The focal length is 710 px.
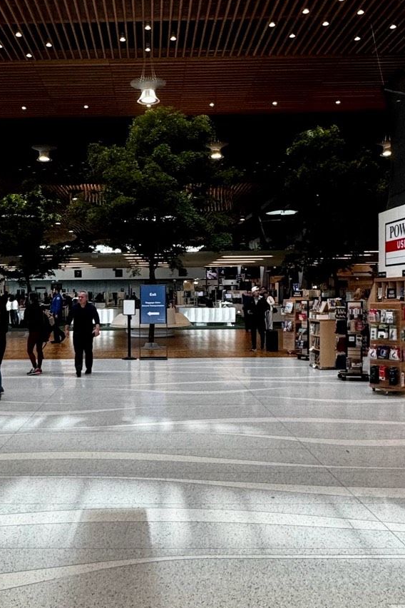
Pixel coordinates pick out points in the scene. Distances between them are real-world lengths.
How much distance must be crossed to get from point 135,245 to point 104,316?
17.5m

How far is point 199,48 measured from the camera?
1779 centimetres

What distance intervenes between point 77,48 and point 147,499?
15.2m

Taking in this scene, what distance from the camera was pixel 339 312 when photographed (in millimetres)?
13988

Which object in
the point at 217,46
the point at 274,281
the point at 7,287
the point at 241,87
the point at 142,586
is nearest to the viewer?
the point at 142,586

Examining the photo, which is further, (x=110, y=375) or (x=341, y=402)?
(x=110, y=375)

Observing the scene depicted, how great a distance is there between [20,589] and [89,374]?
993 centimetres

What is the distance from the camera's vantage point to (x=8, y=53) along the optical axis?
1778 centimetres

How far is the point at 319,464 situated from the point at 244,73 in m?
16.1

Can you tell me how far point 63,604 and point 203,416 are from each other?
17.9ft

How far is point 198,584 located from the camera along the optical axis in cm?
346

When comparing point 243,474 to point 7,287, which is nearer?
point 243,474

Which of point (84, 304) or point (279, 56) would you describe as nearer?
point (84, 304)

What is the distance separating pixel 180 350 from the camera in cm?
1913

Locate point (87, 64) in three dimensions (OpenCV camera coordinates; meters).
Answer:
(-3.08, -6.32, 18.75)

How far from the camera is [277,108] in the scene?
2438 cm

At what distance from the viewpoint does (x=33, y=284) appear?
137 ft

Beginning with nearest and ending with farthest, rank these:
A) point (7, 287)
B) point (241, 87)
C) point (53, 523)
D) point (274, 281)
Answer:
point (53, 523) → point (241, 87) → point (274, 281) → point (7, 287)

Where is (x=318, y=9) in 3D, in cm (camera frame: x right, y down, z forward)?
(240, -616, 1523)

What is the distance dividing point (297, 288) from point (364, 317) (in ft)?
43.3

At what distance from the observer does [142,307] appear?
17.8 m

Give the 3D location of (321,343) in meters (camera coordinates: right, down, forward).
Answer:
(2.37, 0.82, 14.44)

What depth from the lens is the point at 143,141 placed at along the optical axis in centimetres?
1919
